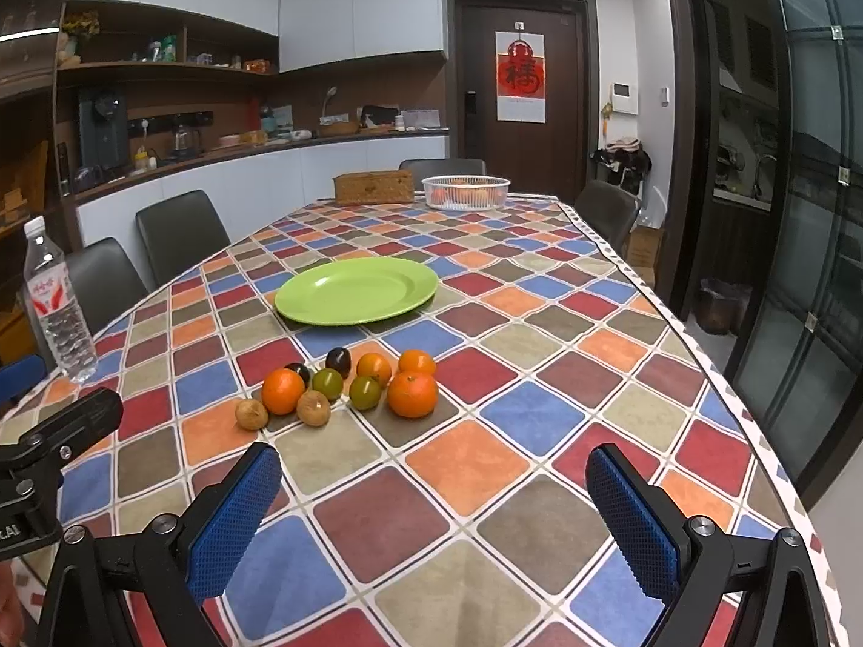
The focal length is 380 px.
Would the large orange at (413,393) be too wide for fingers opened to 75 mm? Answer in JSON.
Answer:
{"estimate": false}
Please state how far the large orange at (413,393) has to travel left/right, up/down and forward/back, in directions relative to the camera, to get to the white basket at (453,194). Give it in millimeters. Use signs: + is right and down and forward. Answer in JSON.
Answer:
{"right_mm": 69, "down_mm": -427, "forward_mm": 680}
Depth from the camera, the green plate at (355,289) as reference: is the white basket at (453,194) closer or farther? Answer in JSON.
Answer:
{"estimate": "farther"}
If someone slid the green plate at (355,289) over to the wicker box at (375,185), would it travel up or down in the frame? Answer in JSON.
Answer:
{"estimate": "up"}
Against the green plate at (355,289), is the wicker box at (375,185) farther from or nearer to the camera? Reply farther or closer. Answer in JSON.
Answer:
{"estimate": "farther"}
